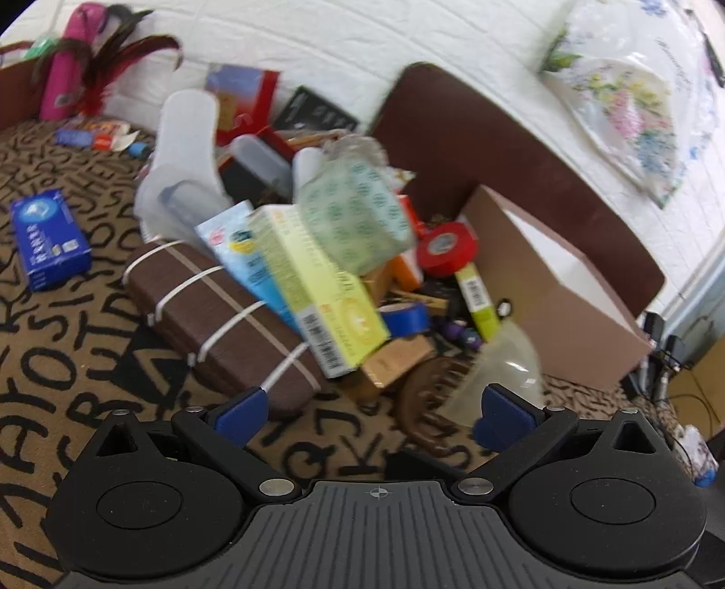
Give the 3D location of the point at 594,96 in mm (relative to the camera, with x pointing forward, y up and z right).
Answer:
(392, 352, 365)

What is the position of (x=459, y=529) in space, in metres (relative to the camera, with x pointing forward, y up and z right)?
(0.048, -0.038, 0.015)

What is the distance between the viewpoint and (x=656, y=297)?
2.352 ft

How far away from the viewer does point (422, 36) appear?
1.210 feet

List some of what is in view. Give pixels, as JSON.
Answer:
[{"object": "blue carton", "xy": [50, 240]}]

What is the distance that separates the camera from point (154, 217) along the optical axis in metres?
0.207

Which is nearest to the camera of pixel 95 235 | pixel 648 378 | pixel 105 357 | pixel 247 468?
pixel 247 468

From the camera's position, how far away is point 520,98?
43.5 cm

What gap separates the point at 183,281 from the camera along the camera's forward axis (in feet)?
0.610

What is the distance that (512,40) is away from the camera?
1.209ft

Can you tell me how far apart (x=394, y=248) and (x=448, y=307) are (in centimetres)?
12.2

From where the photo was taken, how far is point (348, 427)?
218mm

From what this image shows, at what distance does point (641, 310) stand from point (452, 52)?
2.711 feet

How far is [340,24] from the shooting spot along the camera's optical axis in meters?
0.348

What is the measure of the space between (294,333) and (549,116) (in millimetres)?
545

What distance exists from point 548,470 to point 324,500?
4.7 cm

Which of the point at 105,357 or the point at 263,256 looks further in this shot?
the point at 263,256

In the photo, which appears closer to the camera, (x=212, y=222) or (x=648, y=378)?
(x=212, y=222)
